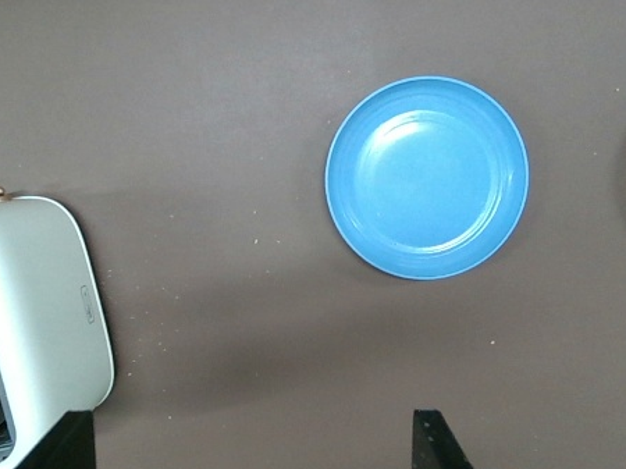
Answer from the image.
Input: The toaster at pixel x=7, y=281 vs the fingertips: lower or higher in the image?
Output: Higher.
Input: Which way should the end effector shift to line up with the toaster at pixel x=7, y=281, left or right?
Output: left
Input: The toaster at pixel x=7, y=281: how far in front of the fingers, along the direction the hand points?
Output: Approx. 9.7 inches.
